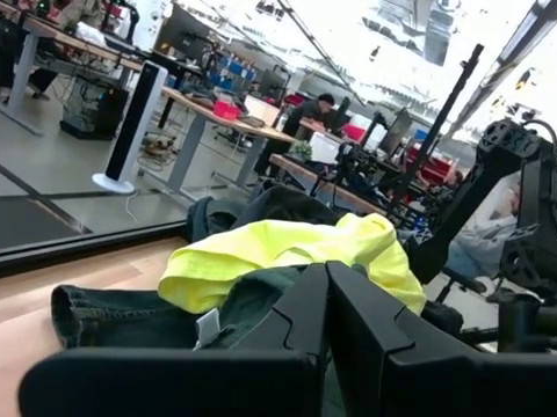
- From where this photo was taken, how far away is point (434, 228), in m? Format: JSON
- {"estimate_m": 0.70}
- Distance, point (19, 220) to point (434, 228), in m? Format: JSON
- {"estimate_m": 2.10}
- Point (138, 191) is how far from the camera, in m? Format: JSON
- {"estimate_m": 3.11}
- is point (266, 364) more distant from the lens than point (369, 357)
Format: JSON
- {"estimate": false}
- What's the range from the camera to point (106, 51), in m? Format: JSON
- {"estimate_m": 3.39}
